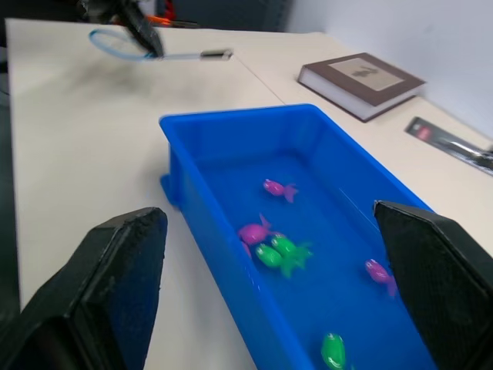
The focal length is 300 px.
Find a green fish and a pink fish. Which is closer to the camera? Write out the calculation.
Green fish: pixel (333, 347), depth ~ 20.8 cm
Pink fish: pixel (274, 188), depth ~ 31.7 cm
Depths: 20.8 < 31.7
Answer: green fish
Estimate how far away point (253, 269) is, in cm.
18.3
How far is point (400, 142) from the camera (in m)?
0.519
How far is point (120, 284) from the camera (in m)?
0.063
